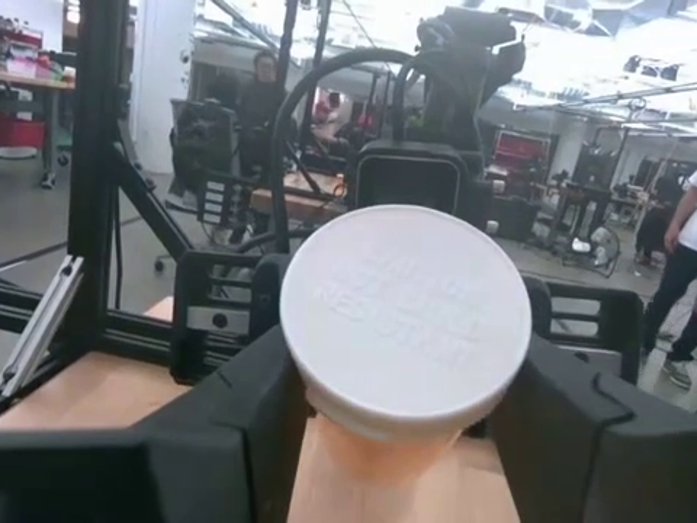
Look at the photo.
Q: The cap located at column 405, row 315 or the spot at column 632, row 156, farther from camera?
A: the spot at column 632, row 156
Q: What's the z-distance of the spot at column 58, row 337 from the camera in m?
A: 0.5 meters
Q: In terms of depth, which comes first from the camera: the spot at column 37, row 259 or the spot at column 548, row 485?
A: the spot at column 548, row 485
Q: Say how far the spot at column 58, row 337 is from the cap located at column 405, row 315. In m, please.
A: 0.5 meters
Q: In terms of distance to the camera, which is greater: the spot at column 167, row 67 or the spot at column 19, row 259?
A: the spot at column 167, row 67
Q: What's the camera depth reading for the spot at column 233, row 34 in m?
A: 3.6 meters
